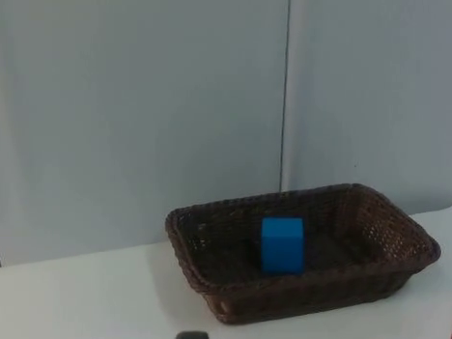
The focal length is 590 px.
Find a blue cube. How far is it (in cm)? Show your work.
Position in the image: (283, 244)
Edges: (261, 245), (304, 245)
Size in the image = 304 - 261 = 43 px
Real size ≈ 5.1 cm
Distance = focal length × real size / size in the image = 590 × 5.1 / 43 = 70.0 cm
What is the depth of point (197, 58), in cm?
71.3
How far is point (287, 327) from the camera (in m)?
0.670
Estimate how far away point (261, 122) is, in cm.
77.5
